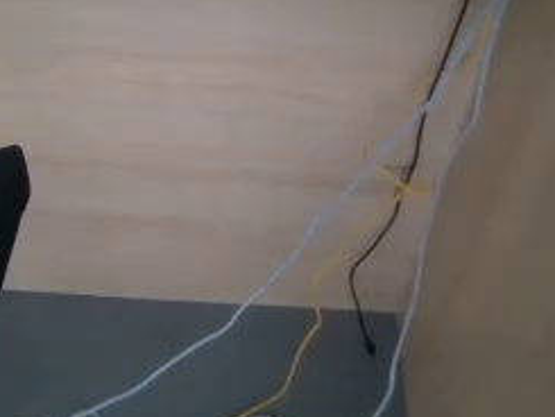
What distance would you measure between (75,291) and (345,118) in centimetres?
60.2

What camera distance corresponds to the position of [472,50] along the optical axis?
91.9 centimetres

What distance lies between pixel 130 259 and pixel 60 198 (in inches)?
6.80

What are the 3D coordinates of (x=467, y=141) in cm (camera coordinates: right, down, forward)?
(24.8, -8.5, 98.3)

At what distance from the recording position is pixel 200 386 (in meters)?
1.236

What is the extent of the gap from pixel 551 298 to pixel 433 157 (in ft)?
1.260

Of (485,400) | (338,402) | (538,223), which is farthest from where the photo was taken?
(338,402)

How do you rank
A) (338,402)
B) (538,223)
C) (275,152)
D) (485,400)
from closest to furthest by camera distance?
(538,223) < (485,400) < (275,152) < (338,402)

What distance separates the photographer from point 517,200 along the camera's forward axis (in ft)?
2.675

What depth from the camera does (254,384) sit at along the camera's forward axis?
4.083 feet

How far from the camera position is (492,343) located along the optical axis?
2.839ft

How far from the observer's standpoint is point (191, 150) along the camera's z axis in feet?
3.554

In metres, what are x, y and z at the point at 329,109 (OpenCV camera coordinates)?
(0.072, -0.131, 1.023)

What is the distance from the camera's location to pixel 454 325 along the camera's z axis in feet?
3.300

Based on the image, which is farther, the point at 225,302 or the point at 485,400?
the point at 225,302

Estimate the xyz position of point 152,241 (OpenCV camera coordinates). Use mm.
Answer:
(-200, 56, 1233)

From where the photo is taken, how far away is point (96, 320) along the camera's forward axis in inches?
51.29

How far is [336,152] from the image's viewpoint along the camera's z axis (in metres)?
1.080

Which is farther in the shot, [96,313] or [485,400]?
[96,313]

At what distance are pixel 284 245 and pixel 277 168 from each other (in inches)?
6.89

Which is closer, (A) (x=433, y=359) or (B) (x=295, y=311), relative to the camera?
(A) (x=433, y=359)

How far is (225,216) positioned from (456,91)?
409 millimetres

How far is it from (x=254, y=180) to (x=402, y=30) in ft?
1.060
